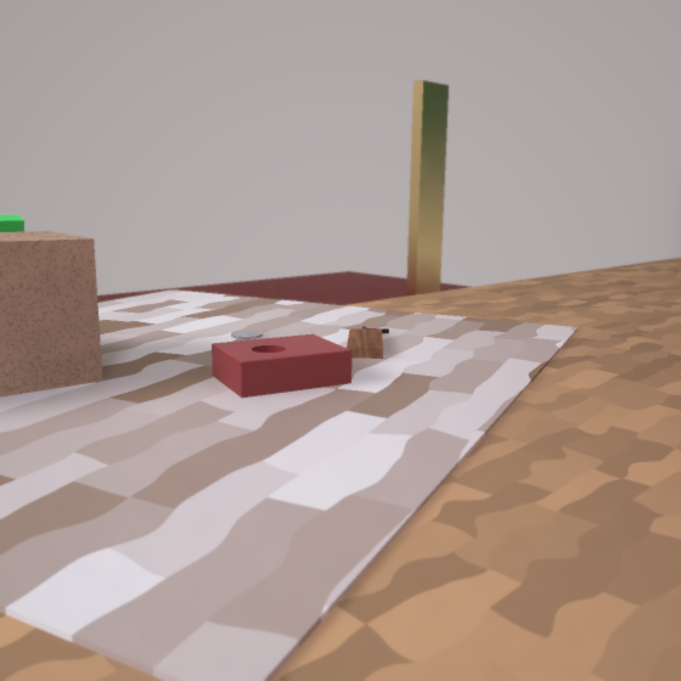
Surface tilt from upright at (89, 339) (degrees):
0
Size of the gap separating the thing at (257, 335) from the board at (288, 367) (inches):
3.3
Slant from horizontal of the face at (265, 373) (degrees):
90
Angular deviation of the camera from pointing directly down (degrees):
78
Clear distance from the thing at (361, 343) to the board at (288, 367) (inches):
1.0
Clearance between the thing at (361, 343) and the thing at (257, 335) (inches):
2.5
